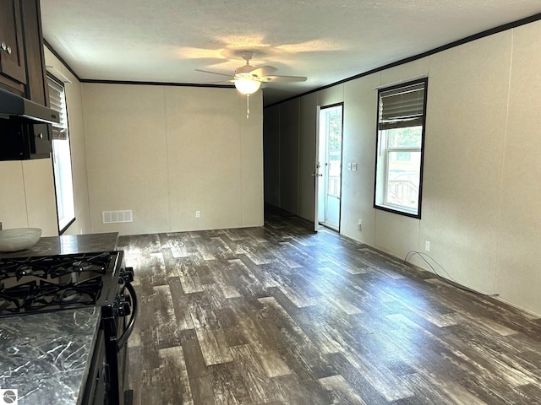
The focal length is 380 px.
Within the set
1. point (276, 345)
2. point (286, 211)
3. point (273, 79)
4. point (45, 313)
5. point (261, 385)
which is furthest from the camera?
point (286, 211)

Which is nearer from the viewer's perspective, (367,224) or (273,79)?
(273,79)

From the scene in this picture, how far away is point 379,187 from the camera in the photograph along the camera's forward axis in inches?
204

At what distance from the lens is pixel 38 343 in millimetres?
1002

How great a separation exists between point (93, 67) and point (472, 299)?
16.8 feet

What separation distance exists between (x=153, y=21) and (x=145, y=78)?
105 inches

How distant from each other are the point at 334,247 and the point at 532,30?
3.32 m

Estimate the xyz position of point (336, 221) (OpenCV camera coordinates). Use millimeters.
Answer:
(1207, 346, 6824)

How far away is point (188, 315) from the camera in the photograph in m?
3.18

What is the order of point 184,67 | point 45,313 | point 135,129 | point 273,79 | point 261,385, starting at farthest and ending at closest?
point 135,129, point 184,67, point 273,79, point 261,385, point 45,313

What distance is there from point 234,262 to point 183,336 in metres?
1.86

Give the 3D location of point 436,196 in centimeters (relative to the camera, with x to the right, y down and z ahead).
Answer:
(183, -7, 413)

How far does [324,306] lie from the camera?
335 cm

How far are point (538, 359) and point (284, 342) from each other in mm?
1691

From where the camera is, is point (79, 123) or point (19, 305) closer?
point (19, 305)

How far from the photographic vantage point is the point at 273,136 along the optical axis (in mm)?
9031

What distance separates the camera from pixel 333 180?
6.88 meters

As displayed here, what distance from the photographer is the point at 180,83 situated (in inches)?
237

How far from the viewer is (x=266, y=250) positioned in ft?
17.2

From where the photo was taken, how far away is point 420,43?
379 centimetres

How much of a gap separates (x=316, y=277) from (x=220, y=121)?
3.40m

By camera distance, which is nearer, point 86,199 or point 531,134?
point 531,134

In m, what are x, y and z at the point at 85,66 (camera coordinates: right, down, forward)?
(-2.35, -1.73, 4.77)
